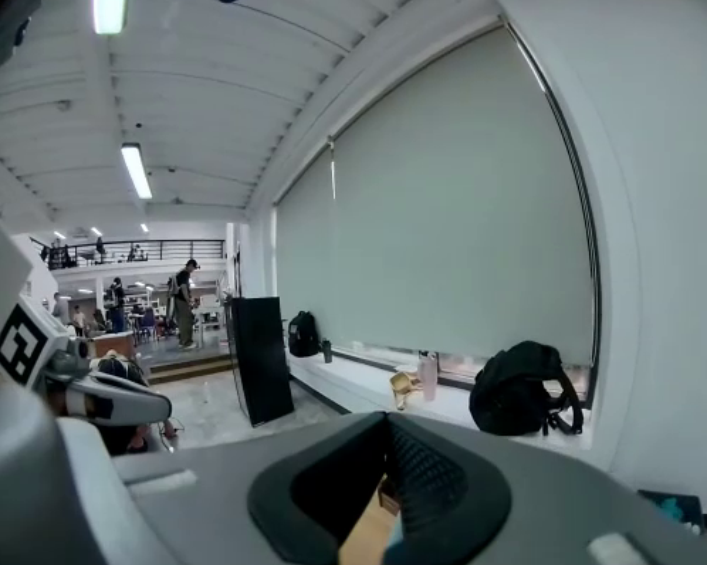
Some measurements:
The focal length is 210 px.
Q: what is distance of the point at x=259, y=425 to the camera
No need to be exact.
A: 150 cm
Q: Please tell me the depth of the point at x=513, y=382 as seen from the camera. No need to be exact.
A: 56 cm
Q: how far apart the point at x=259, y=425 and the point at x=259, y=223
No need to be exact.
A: 297 cm
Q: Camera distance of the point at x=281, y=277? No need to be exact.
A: 307 cm
